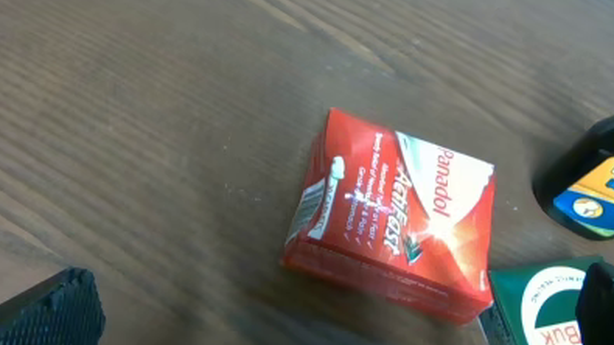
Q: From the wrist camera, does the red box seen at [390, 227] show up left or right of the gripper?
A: right
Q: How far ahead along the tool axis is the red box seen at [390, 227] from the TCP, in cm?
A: 10
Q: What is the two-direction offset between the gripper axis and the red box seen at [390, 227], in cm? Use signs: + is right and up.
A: 3, -6
